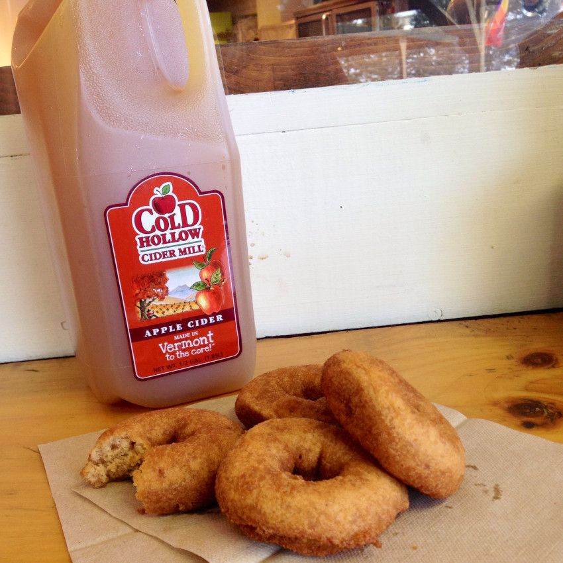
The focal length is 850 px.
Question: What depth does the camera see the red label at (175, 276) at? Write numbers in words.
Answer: forty-six centimetres

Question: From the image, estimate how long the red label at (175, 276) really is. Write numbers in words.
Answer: eleven centimetres

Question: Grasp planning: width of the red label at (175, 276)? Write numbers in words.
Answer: six centimetres

